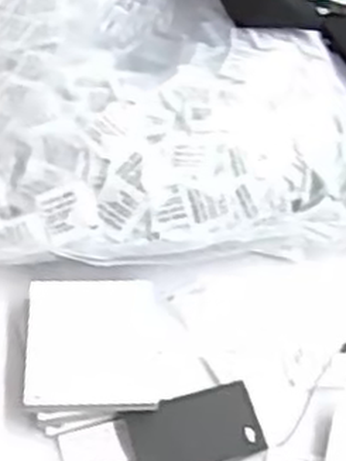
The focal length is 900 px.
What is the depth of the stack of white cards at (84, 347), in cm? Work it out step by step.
Edge pixels: (54, 281), (54, 431)
True size ≈ 10.8 cm
Apparent size = 431 − 281 = 150 px
Depth = focal length × true size ÷ apparent size = 900 × 10.8 ÷ 150 = 64.8 cm
